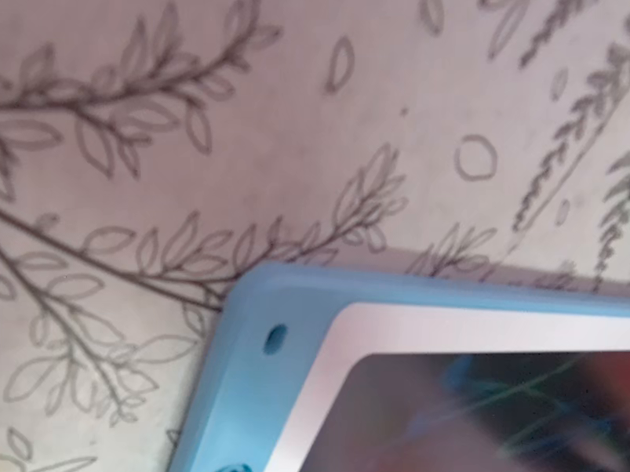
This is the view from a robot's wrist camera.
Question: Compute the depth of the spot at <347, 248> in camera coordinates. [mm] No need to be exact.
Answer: It's roughly 80 mm from the lens.

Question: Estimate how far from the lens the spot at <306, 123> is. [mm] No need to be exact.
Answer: It's 66 mm away.

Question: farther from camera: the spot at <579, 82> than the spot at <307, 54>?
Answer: yes

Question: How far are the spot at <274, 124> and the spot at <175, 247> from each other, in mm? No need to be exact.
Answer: roughly 18 mm

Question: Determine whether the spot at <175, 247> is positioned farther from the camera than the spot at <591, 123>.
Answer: no

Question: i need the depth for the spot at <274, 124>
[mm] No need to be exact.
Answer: Looks like 64 mm.

